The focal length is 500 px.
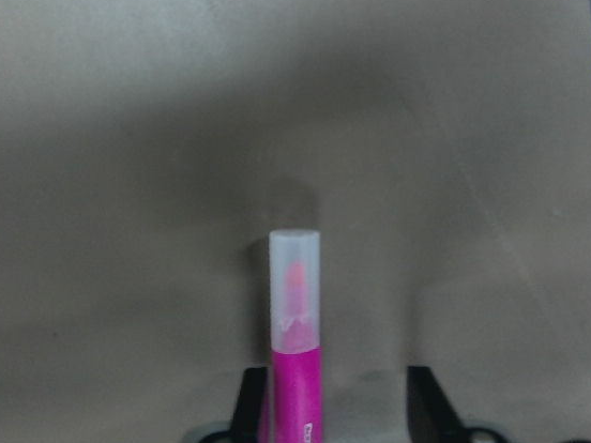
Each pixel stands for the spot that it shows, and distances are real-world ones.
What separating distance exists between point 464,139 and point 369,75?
0.035m

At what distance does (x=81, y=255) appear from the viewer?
165 mm

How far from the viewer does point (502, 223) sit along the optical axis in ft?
0.513

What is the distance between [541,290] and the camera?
15.9cm

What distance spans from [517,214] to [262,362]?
0.313 ft

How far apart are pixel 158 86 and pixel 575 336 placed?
0.510 feet

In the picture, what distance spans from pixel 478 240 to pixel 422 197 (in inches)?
0.89

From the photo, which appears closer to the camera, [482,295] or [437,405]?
[437,405]

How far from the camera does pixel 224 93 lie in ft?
0.509

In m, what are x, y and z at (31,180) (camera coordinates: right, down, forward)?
(-0.086, -0.013, 0.163)

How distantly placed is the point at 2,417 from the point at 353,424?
123 millimetres

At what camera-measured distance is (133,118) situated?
6.21 inches

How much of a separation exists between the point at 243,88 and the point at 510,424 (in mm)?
141

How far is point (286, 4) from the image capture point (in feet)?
0.493

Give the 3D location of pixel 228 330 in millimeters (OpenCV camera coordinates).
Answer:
(-22, 36, 166)

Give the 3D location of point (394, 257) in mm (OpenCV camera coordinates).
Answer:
(32, 12, 160)

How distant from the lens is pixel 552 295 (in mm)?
159

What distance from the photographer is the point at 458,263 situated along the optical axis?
0.521 feet

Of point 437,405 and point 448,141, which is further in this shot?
point 448,141

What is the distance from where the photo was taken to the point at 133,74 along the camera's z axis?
0.511ft
